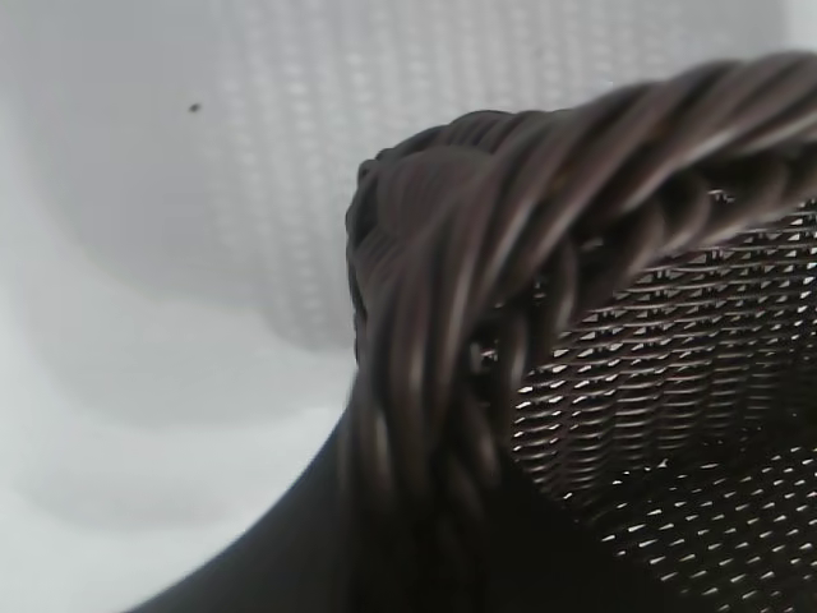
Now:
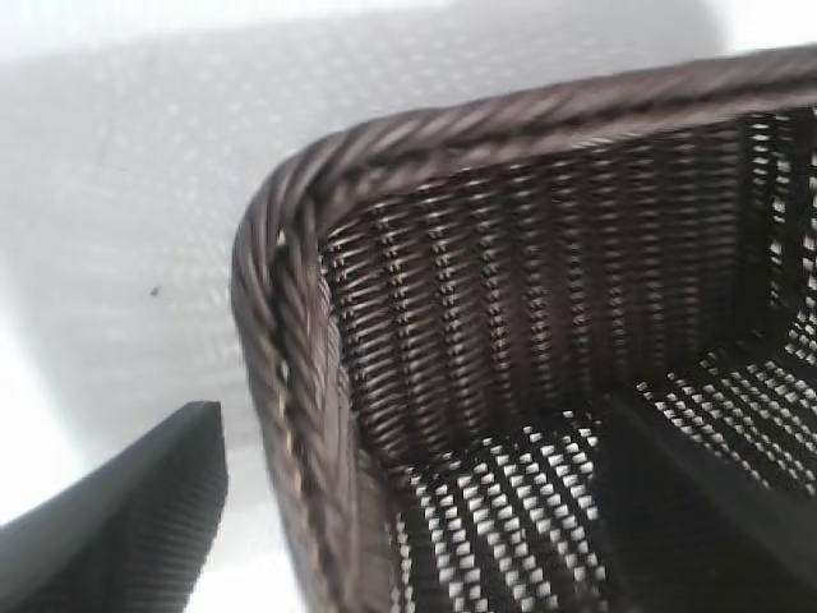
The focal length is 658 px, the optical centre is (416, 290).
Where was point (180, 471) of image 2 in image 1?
on the gripper
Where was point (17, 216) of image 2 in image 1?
out of view
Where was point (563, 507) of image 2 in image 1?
hidden
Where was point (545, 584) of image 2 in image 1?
hidden
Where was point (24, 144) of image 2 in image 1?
out of view
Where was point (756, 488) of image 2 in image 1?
on the gripper
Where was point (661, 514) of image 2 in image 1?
on the gripper
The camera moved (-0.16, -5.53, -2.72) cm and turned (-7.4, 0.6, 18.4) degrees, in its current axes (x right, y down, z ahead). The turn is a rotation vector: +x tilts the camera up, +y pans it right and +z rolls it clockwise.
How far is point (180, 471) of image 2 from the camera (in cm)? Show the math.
Same point in image 1: it moves with the camera, so can't triangulate
Depth by eye ≈ 9.9 cm
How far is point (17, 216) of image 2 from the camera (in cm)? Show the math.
Same point in image 1: out of view, so can't triangulate
Depth by eye ≈ 22.6 cm
